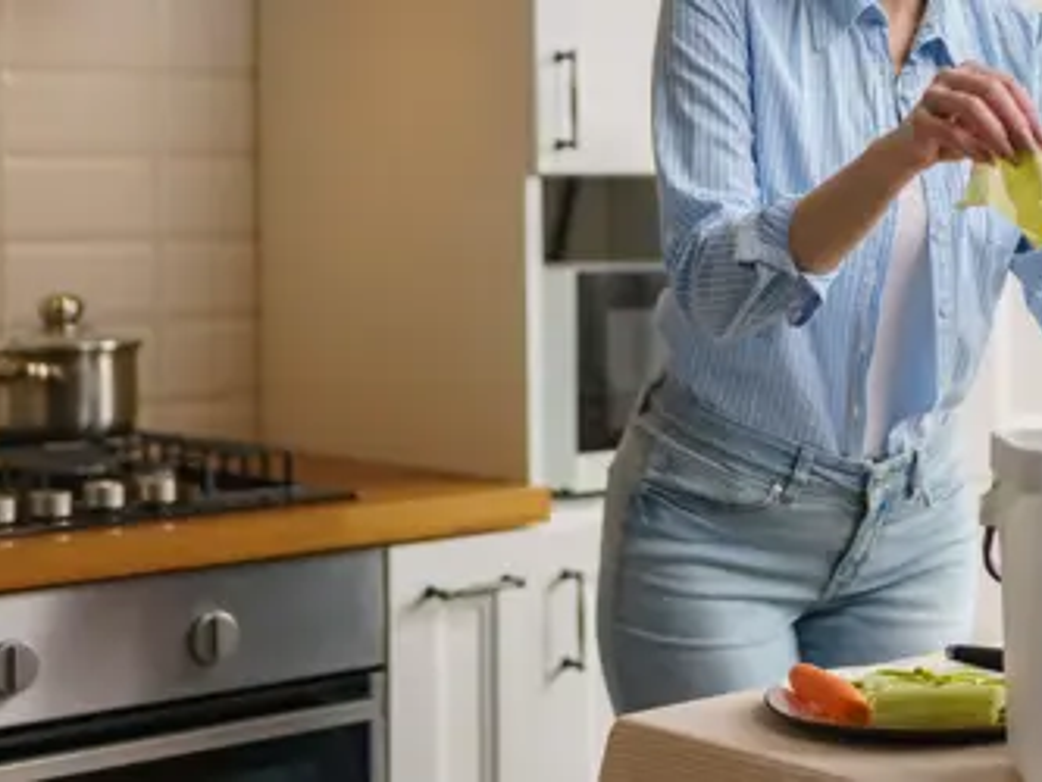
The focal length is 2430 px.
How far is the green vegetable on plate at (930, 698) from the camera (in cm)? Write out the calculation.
Edges: (856, 685), (1006, 687)
Actual span ≈ 9.0 cm
Span in the image = √((1006 - 856)² + (687 - 685)²) = 150 px
Distance = focal length · actual span / span in the image = 2430 · 9.0 / 150 = 145.8 cm
